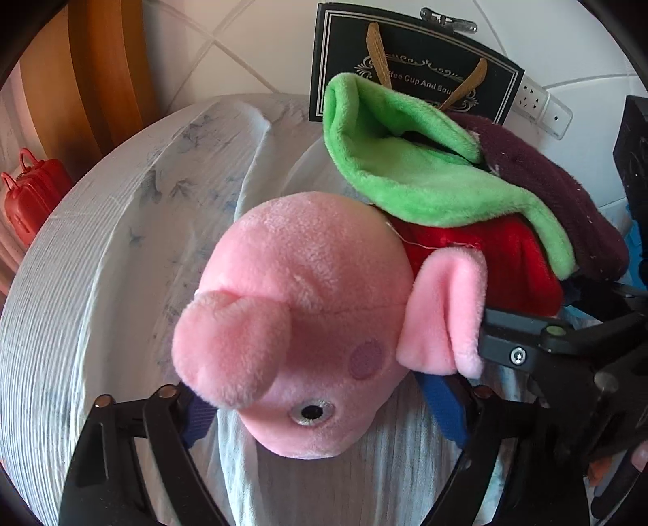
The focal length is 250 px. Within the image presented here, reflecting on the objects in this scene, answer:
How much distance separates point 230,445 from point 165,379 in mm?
55

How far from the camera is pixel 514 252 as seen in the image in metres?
0.08

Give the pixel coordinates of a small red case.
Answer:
[33,198]

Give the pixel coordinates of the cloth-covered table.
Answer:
(101, 283)

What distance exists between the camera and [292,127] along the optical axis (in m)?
0.28

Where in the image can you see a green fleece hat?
(425, 177)

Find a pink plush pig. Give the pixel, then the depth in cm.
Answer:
(308, 316), 6.8 cm

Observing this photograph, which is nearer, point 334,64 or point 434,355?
point 434,355

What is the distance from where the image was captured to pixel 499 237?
3.21 inches

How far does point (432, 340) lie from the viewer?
0.08 meters

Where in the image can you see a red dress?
(486, 262)

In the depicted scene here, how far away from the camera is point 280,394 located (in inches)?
2.89

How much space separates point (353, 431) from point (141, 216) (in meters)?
0.23

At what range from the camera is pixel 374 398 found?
85 millimetres

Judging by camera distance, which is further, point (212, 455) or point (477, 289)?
point (212, 455)

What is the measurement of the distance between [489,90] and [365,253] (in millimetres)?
334

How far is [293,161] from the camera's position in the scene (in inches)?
9.14

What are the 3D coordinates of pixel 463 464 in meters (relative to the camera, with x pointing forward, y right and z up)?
(0.043, 0.038, -0.051)

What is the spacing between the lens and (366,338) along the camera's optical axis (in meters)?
0.08

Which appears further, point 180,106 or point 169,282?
point 180,106

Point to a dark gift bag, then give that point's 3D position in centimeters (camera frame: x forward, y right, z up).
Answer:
(413,80), at (22.3, 11.2, 23.8)

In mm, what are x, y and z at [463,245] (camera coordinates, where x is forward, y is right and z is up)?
(81, 52, 10)
